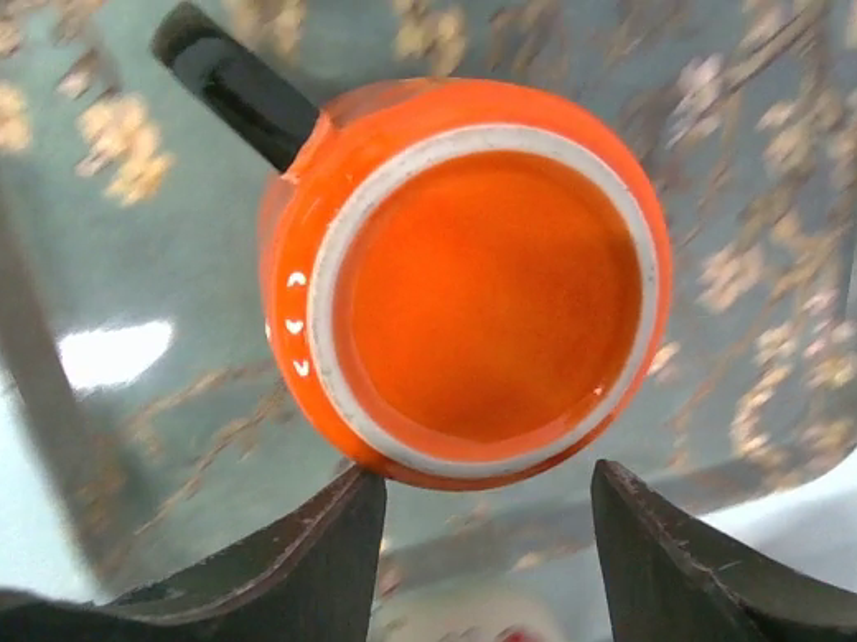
Which side of the photo is the black handle on, right or left?
=> left
With the photo rotated by two full turns, is the black handle to the left or right of the orange mug?
=> left
In image coordinates where y increases downward, which object has the smaller y value: the orange mug or the black handle?
=> the black handle
If the screen darkens row by row starting at the bottom, which of the orange mug or the black handle goes dark first?
=> the orange mug
